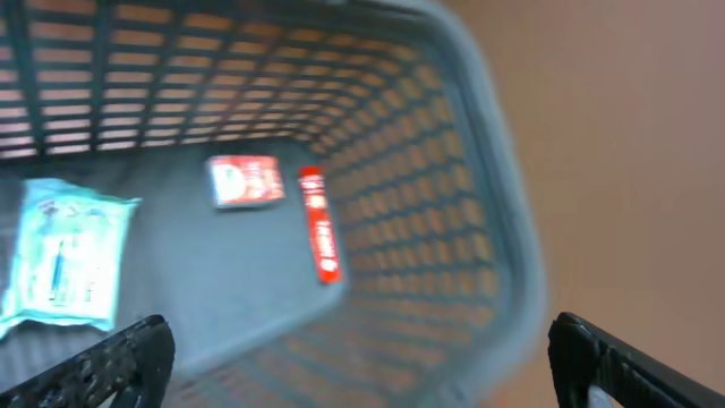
Find the depth of the light blue packet seen at x=62, y=255.
[1] 30.8 cm
[2] 15.0 cm
1
Out of the spot at x=375, y=281 and the grey basket seen at x=499, y=227, which is closer in?
[1] the spot at x=375, y=281
[2] the grey basket seen at x=499, y=227
2
Range to the spot at x=697, y=279?
[1] 44.8 cm
[2] 27.4 cm
1
Work out whether the spot at x=90, y=143 or the spot at x=73, y=373 is the more distant one.
[1] the spot at x=90, y=143
[2] the spot at x=73, y=373
1
What depth does the camera see the spot at x=162, y=156 at?
[1] 22.2 cm
[2] 38.5 cm
2
